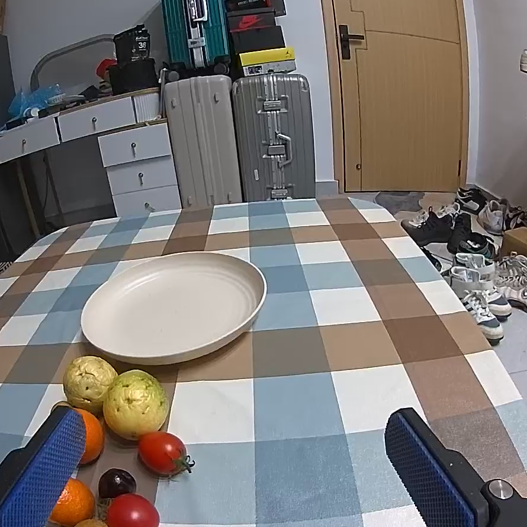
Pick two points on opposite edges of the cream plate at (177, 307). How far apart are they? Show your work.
Actual span ~ 19.5 cm
Edge pixels: (82, 331), (266, 285)
Span in the image = sqrt((266 - 82)**2 + (331 - 285)**2) = 190 px
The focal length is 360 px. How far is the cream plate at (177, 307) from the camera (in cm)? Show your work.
Distance from the camera = focal length * actual span / span in the image = 360 * 19.5 / 190 = 36.9 cm
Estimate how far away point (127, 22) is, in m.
1.527
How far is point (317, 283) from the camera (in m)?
0.415
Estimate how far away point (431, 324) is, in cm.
33.3
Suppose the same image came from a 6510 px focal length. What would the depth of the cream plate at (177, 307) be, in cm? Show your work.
Distance from the camera = focal length * actual span / span in the image = 6510 * 19.5 / 190 = 668.1 cm
